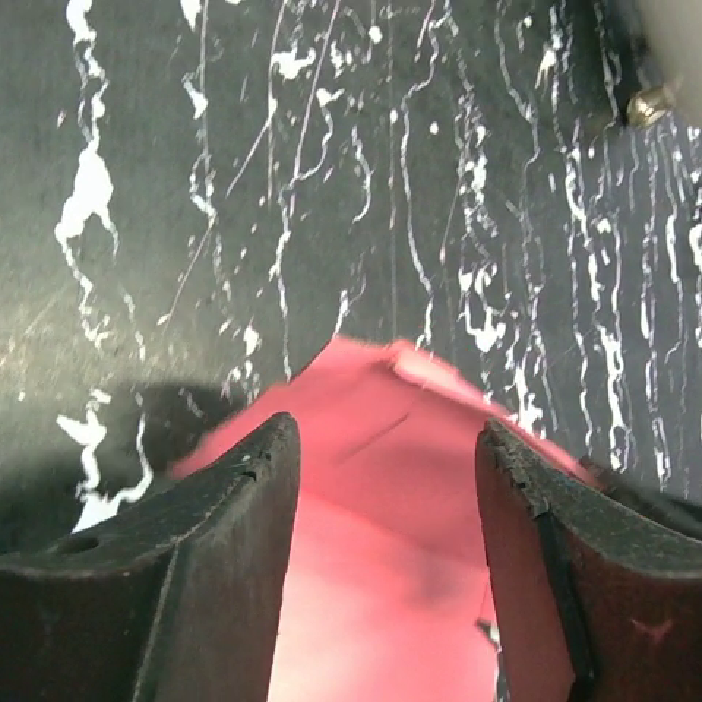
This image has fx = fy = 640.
### Distance of the pink sheet at (x=386, y=598) from the gripper fingertips, in millimeters?
129 mm away.

